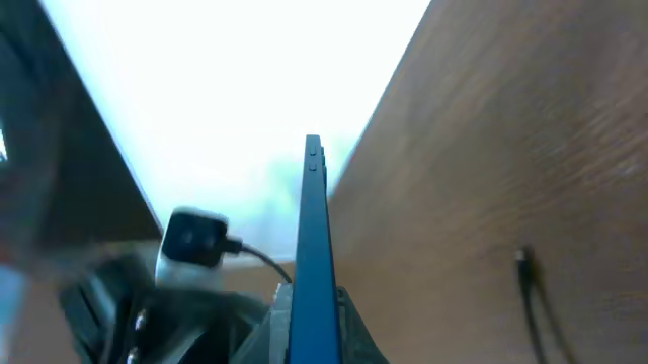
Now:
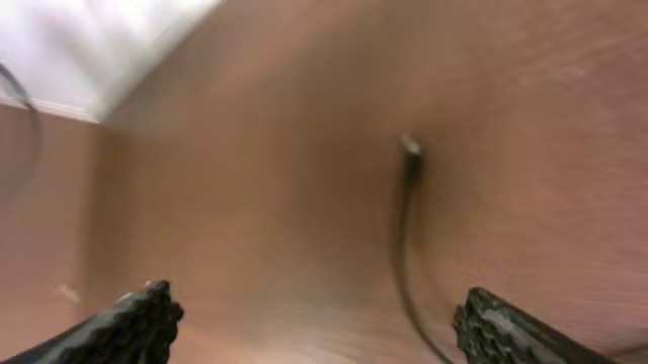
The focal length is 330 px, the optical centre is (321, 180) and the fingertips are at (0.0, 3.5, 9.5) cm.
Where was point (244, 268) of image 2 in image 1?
out of view
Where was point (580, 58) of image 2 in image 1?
[627, 153]
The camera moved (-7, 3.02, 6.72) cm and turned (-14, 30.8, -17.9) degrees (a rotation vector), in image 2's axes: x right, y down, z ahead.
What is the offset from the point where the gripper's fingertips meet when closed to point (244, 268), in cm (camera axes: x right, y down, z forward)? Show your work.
Match in image 1: out of view, so can't triangulate
Depth ≈ 33.8 cm
Right of the camera = (x - centre x) × depth / focal length = (244 - 321) × 33.8 / 330 = -7.9 cm
Down from the camera = (y - centre y) × depth / focal length = (268 - 180) × 33.8 / 330 = 9.0 cm
Offset = (right, down, depth) - fingertips = (-7.9, 9.0, 33.8) - (0.0, 3.5, 9.5) = (-7.9, 5.5, 24.3) cm
Is that point where the fingertips would close? no
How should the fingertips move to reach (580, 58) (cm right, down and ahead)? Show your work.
Match in image 1: (627, 153)
Lens distortion: small
Corrected for the turn = (627, 153) rotated by (14, -30.8, 17.9) degrees = (402, 137)
Disparity in x = 402 - 580 = -178 px
Pixels from centre = 402 - 321 = 81 px
Depth = (focal length × move right - pixels from centre × move ahead) / disparity = (330 × (-7) - 81 × 6.72) / (-178) = (-2310 - 544.32) / (-178) = -2854.32 / (-178) = 16.0 cm
Right of the camera ≈ 12.8 cm
Down from the camera ≈ -6.0 cm
Offset = (right, down, depth) - fingertips = (12.8, -6.0, 16.0) - (0.0, 3.5, 9.5) = (12.8, -9.5, 6.5) cm
Is that point where the fingertips would close? no
